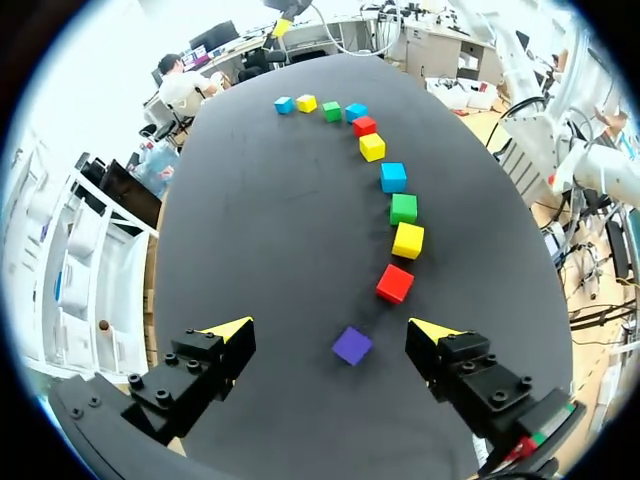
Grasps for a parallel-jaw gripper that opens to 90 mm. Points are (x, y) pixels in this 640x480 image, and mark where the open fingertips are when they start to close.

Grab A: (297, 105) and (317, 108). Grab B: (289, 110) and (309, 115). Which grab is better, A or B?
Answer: A

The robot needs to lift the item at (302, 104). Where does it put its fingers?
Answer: [[298, 112], [318, 102]]

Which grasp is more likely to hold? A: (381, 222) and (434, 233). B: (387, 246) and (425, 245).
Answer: B

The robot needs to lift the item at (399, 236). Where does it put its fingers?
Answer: [[385, 238], [426, 250]]

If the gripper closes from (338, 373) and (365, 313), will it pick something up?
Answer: Yes

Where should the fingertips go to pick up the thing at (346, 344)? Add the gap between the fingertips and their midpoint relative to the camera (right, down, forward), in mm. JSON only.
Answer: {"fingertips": [[334, 330], [372, 358]], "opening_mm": 52, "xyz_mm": [25, 107, 208]}

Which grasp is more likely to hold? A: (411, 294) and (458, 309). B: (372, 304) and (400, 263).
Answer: B

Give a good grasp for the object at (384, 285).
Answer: [[372, 276], [413, 297]]

